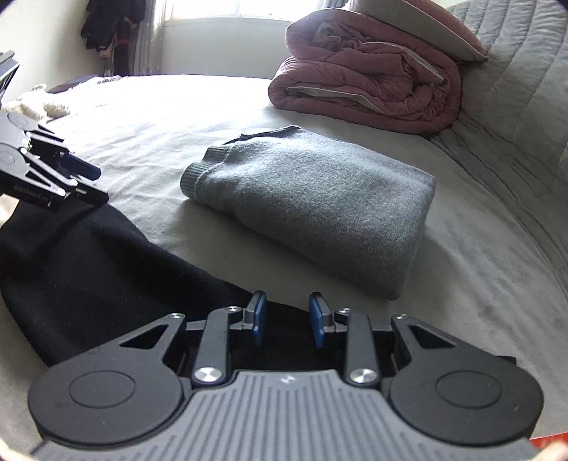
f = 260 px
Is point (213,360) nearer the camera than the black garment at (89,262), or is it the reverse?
Point (213,360).
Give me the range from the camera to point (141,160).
29.2 centimeters.
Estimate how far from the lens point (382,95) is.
57.3 centimeters.
